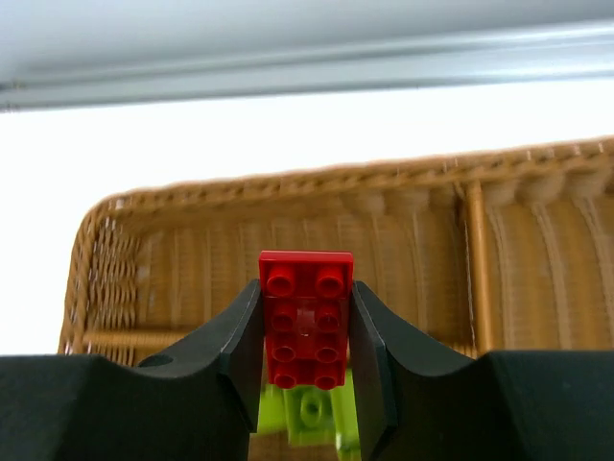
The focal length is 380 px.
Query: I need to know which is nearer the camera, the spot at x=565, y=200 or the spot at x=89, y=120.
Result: The spot at x=565, y=200
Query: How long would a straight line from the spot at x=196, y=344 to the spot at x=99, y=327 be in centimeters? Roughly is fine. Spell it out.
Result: Twenty-three centimetres
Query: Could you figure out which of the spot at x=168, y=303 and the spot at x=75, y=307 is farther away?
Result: The spot at x=168, y=303
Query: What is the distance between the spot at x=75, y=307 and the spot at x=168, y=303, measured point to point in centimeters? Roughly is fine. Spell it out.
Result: Six centimetres
